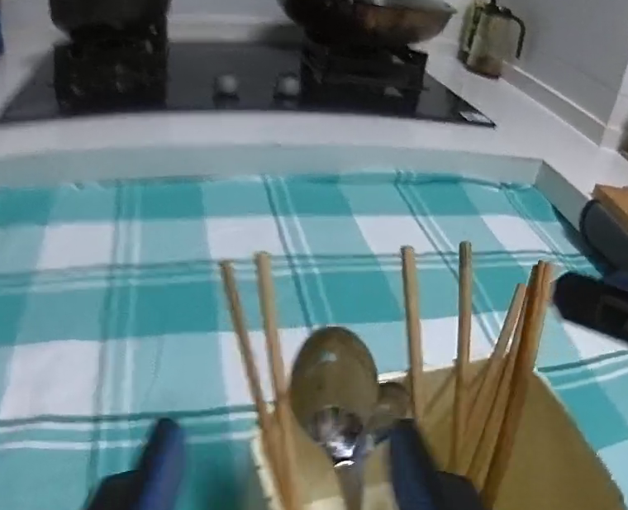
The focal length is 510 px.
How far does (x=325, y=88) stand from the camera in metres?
0.80

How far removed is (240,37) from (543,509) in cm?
104.3

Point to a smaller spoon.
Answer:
(391,404)

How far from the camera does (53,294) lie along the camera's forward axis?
425 millimetres

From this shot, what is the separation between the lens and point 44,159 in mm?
536

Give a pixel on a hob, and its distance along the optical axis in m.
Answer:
[238, 86], 0.747 m

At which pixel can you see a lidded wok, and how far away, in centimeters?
(362,3), 69.7 centimeters

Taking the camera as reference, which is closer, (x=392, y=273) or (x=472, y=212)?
(x=392, y=273)

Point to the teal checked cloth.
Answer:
[23,350]

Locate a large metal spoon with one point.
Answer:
(333, 375)

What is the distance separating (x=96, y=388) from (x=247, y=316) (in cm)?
14.6

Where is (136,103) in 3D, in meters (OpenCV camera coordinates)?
(-0.240, -0.213, 0.654)

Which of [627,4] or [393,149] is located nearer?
[393,149]

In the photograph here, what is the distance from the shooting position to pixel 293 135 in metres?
0.63

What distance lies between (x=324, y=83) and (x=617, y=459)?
68.6cm

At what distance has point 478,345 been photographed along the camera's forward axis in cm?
45.1

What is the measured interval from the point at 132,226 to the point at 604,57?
34.45 inches

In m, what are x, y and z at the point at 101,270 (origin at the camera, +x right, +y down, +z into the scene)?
(-0.204, 0.013, 0.461)

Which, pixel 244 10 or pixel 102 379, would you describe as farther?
pixel 244 10

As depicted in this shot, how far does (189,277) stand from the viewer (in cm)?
47.1

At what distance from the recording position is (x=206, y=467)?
31.6 cm

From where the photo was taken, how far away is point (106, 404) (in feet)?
1.12
